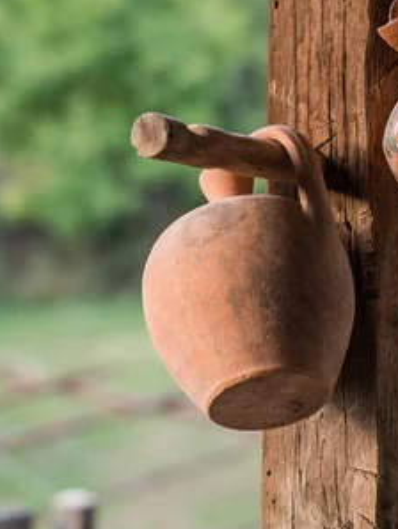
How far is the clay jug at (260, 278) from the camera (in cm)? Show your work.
Opposite edges: (264, 127), (262, 431)
Real size ≈ 24.5 cm
Size in the image = √((264 − 262)² + (431 − 127)²) = 304 px
Focal length ≈ 1150 px
Depth = focal length × real size / size in the image = 1150 × 24.5 / 304 = 92.7 cm
